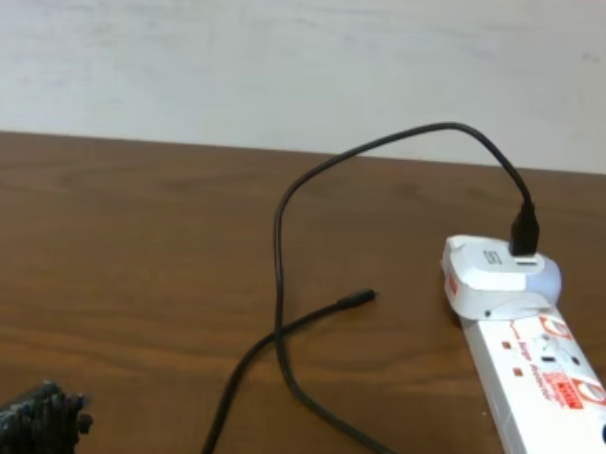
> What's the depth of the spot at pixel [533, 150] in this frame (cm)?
60.7
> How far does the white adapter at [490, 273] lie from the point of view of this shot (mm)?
339
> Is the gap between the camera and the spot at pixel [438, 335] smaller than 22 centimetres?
no
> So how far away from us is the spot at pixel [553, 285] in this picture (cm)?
34.2
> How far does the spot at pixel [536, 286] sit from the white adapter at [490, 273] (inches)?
1.3
